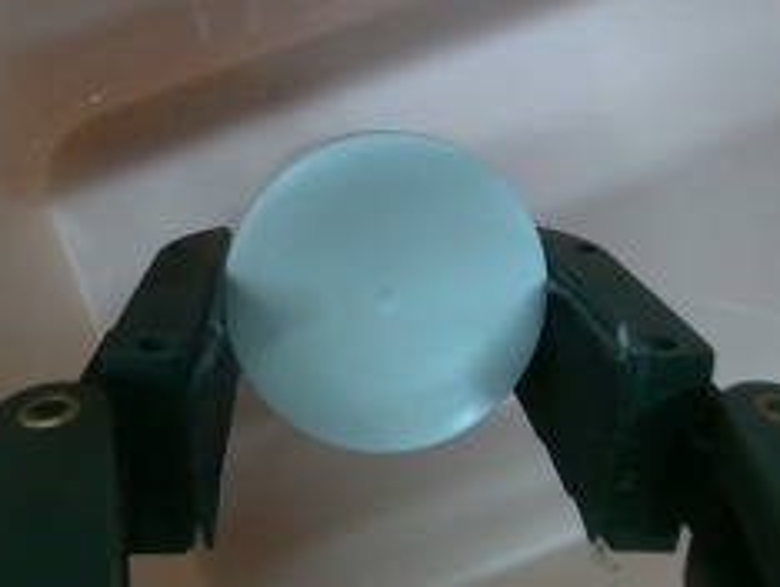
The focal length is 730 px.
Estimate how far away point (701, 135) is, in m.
0.184
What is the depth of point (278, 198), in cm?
8.5
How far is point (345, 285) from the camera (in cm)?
8.5
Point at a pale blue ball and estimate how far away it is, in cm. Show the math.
Location: (381, 315)
Endpoints: (228, 291), (545, 291)
Apparent size = 545 − 228 = 317 px
True size ≈ 3.8 cm
Distance = focal length × true size ÷ apparent size = 730 × 3.8 ÷ 317 = 8.8 cm
